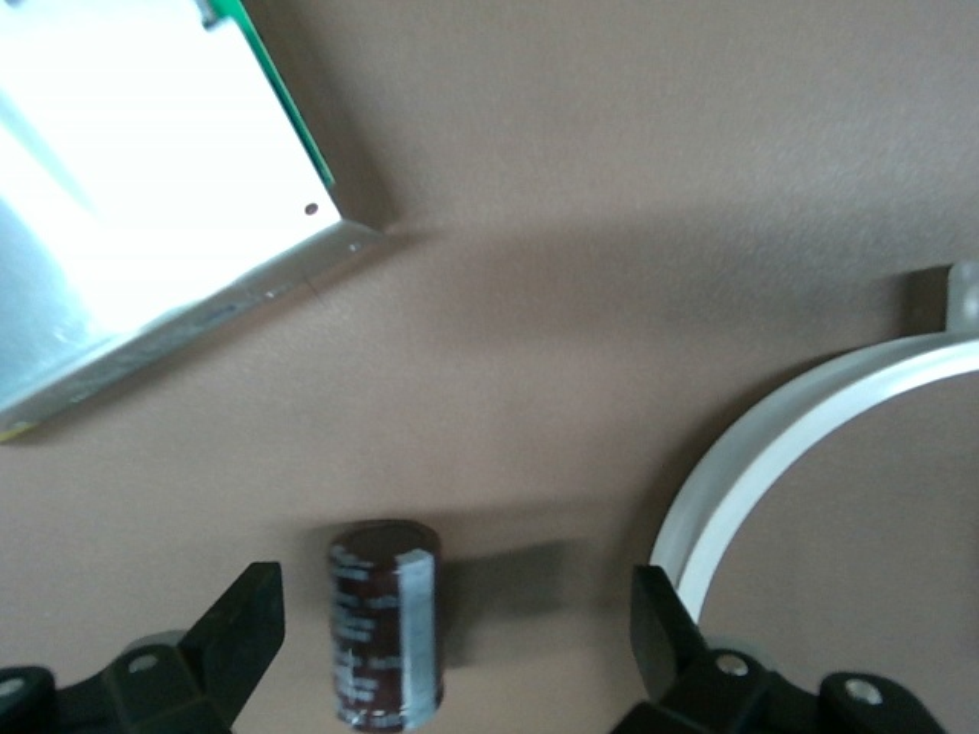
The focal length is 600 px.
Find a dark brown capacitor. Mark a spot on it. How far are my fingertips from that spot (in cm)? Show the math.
Where the fingertips would meet: at (457, 597), depth ≈ 16.4 cm
Dark brown capacitor: at (384, 620), depth ≈ 14.4 cm
Forward = object depth − fingertip depth = 14.4 − 16.4 = -2.0 cm
Right of the fingertips ≈ -1.6 cm
Down from the fingertips ≈ -0.2 cm
Total distance = √(forward² + right² + down²) = √((-2.0)² + (-1.6)² + (-0.2)²) = 2.6 cm
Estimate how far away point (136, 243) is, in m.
0.121
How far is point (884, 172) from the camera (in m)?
0.153
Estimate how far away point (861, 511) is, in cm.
16.7
